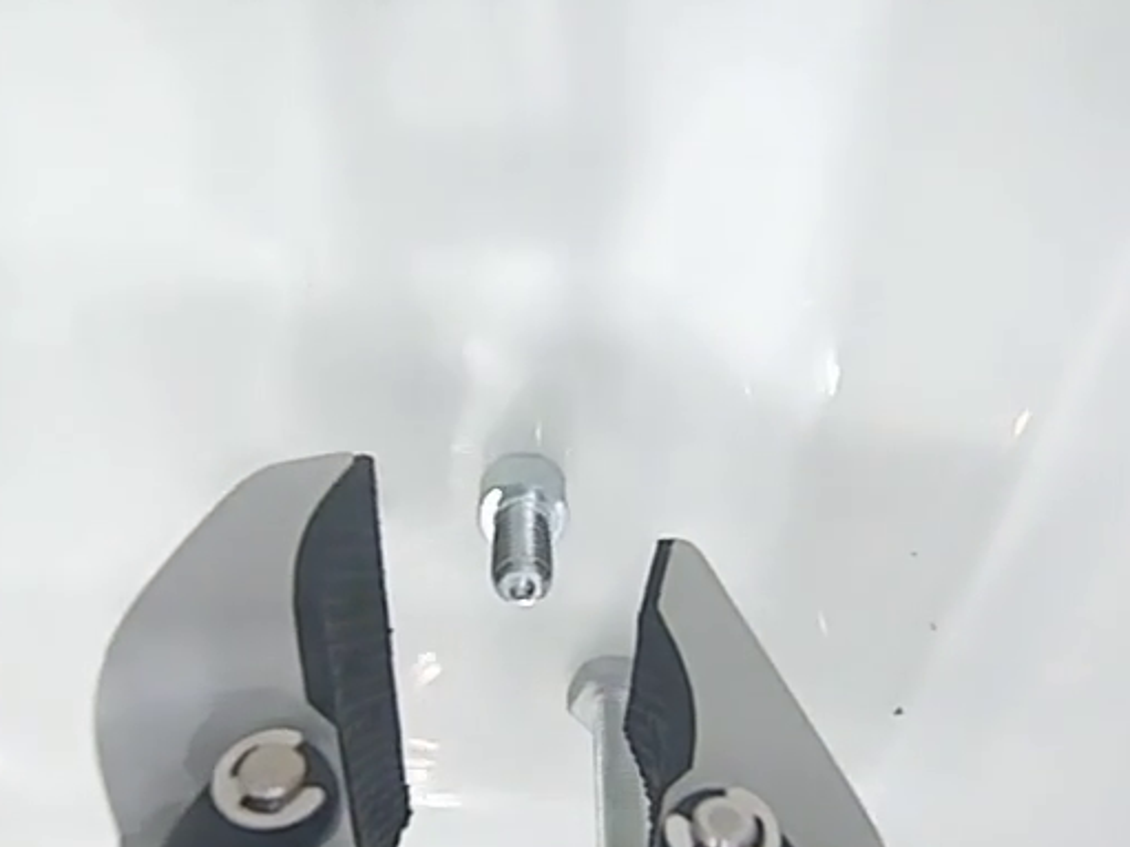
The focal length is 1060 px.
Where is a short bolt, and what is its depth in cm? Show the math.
Location: (520, 514)
Opposite edges: (522, 452), (522, 604)
Span in the image = 604 − 452 = 152 px
True span ≈ 2.1 cm
Depth = focal length × true span ÷ span in the image = 1060 × 2.1 ÷ 152 = 14.6 cm
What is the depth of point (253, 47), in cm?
11.2
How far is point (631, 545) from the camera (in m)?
0.154
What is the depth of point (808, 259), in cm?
12.5
